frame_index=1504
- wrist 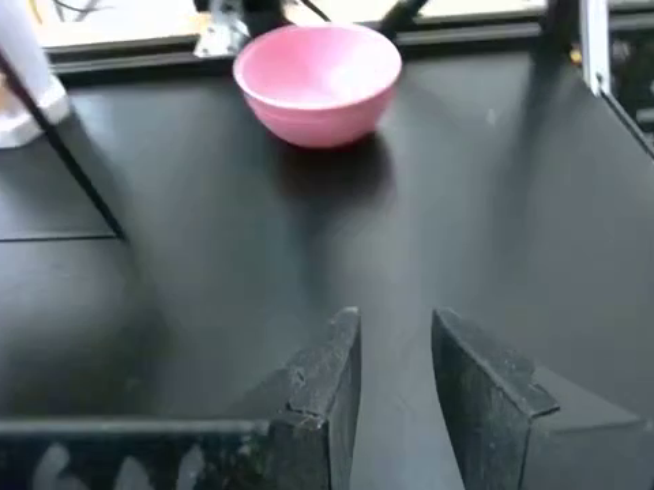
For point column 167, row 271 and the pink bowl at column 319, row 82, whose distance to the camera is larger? The pink bowl at column 319, row 82.
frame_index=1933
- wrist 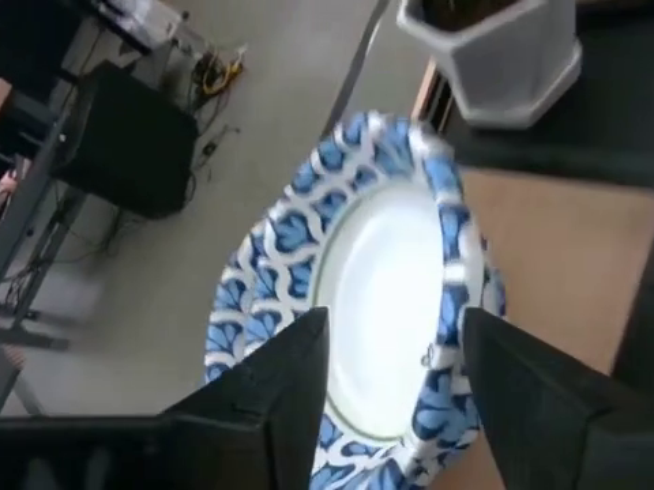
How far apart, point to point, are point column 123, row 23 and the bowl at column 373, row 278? 353.6 cm.
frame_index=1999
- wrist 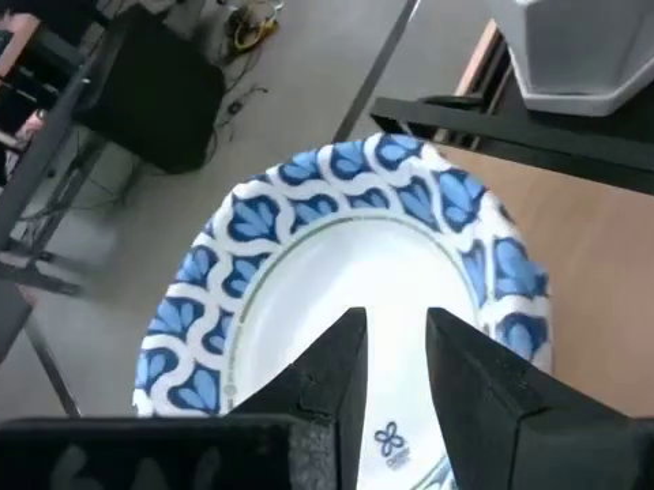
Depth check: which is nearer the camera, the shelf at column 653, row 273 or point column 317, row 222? The shelf at column 653, row 273.
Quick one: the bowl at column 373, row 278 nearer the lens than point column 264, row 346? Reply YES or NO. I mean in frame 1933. NO.
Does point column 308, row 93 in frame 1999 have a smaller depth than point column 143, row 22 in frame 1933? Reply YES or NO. YES.
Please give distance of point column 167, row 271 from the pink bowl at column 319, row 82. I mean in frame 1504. 25.0 cm.
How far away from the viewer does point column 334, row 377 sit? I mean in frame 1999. 6.9 cm.
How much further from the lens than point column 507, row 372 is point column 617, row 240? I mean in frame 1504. 27.2 cm.
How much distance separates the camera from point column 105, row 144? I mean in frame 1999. 258.6 cm.
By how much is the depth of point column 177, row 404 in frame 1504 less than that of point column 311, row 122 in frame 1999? 167.7 cm.
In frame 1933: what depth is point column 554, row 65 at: 38.3 cm.
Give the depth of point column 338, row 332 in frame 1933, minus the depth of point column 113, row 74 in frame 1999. -172.4 cm.
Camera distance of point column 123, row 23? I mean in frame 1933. 311.2 cm.
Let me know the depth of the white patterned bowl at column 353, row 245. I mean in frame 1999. 20.0 cm.
